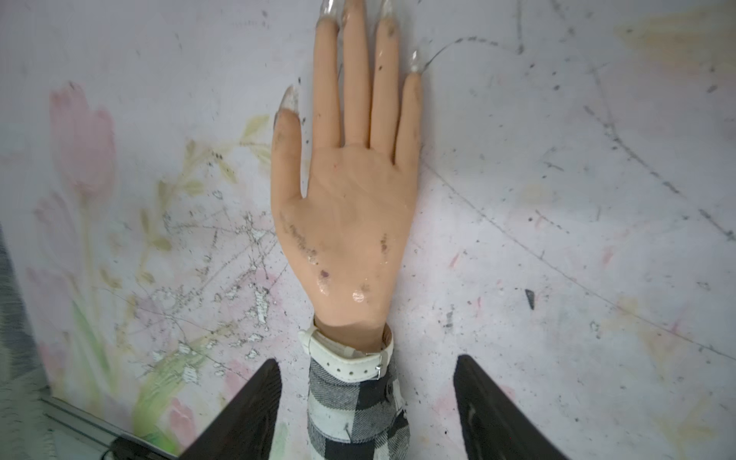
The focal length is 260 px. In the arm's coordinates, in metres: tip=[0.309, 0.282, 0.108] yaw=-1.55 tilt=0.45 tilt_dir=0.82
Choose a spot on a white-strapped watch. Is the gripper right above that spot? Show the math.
White-strapped watch: pixel (354, 366)
Going straight down, the gripper lands at: (410, 280)
Error right in the image ≈ -0.023 m
Error up in the image ≈ -0.035 m
Image right, in the arm's axes = (cos(yaw), sin(yaw)) = (cos(-1.55), sin(-1.55)) = (0.021, -1.000)
Image up, in the arm's axes = (-sin(yaw), cos(yaw)) = (1.000, 0.021)
Move = error right × image right + error up × image up = -0.023 × (0.021, -1.000) + (-0.035) × (1.000, 0.021) = (-0.035, 0.022) m
Target = tip + move = (0.309, 0.282) + (-0.035, 0.022) = (0.274, 0.304) m
Distance to move = √((-0.035)² + 0.022²) = 0.041 m
Lined up (within 0.02 m)? 0.041 ≥ 0.02, so no
